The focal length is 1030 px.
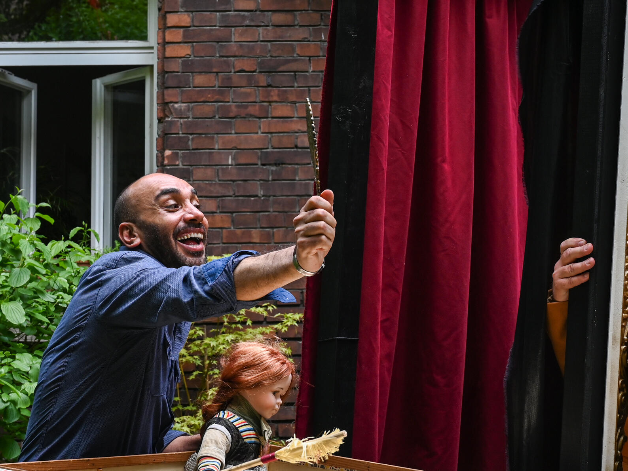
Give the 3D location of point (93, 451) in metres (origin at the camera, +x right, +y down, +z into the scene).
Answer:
(-0.56, 0.55, 2.69)

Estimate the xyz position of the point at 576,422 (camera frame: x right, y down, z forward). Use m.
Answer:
(0.61, 0.44, 2.36)

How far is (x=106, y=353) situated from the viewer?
268 cm

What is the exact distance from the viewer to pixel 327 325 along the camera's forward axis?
108 inches

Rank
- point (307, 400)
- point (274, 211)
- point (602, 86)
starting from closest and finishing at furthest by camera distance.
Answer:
point (602, 86)
point (307, 400)
point (274, 211)

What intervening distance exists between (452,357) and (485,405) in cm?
20

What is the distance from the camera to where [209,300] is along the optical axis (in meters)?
2.40

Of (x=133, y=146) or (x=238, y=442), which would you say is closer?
(x=238, y=442)

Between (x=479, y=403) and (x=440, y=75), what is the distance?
947 mm

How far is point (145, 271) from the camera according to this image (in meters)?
2.57

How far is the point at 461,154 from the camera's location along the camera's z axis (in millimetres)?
2886

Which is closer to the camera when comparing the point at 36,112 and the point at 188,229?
the point at 188,229

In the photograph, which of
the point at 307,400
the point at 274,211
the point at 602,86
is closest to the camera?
the point at 602,86

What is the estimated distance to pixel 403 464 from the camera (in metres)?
2.87

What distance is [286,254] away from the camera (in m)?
2.42

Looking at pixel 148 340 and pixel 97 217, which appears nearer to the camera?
pixel 148 340

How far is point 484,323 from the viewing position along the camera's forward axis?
2.94 m

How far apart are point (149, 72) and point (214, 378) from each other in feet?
6.91

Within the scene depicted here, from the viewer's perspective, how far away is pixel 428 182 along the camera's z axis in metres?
2.86

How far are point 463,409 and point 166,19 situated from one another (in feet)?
12.6

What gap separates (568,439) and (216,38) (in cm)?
420

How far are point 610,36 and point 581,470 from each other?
1020 millimetres

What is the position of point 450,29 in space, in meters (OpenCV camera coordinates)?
(0.38, -0.58, 2.87)
